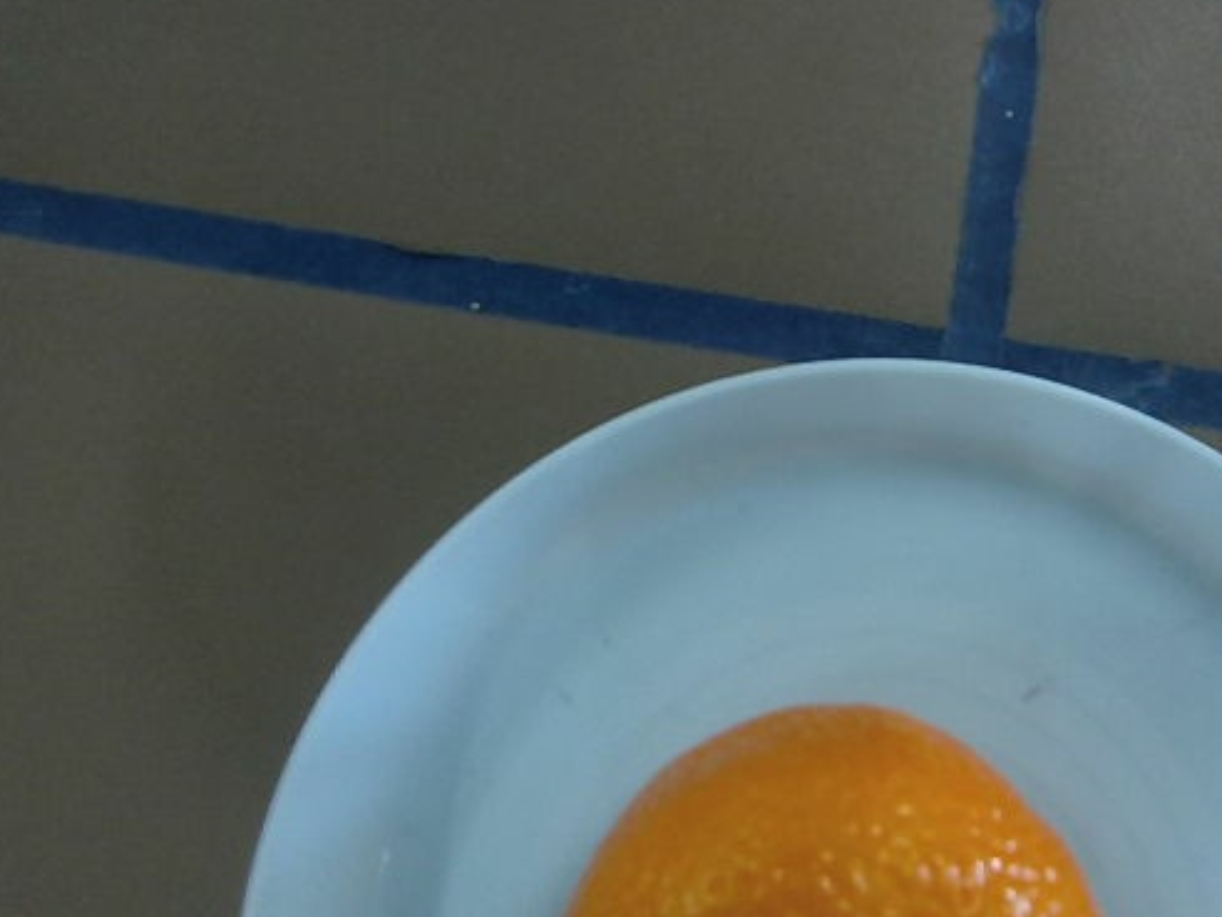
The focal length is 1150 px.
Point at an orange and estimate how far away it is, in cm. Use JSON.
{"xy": [840, 861], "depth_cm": 14.7}
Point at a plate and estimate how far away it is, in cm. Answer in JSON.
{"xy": [977, 525], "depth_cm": 18.4}
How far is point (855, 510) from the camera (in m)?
0.184
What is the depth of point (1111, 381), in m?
0.192
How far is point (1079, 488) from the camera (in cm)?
18.0
